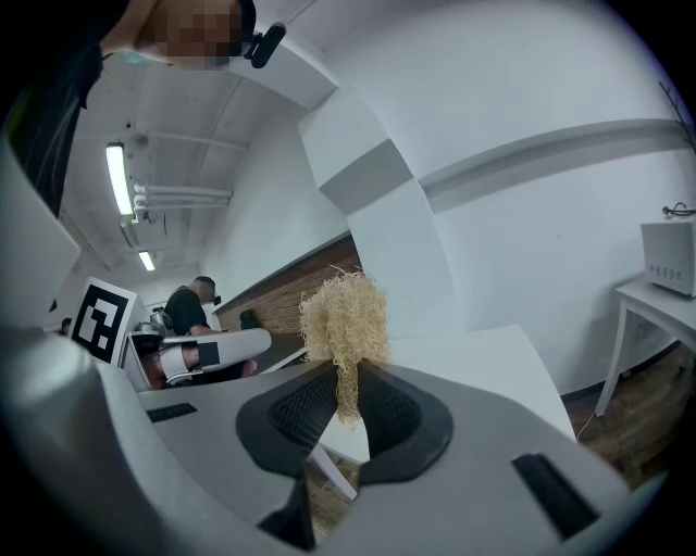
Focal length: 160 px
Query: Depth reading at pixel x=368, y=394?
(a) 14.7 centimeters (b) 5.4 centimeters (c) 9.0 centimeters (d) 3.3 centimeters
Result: c
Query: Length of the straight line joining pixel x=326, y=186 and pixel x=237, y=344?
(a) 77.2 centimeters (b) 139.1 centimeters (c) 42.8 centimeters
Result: a
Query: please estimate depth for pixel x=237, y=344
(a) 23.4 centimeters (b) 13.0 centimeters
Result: b
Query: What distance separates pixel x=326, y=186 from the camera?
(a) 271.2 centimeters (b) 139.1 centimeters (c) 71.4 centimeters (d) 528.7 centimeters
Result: c
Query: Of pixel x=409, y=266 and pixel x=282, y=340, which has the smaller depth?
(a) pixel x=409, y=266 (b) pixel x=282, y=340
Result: a
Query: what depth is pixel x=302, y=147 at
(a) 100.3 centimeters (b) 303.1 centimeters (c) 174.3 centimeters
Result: a
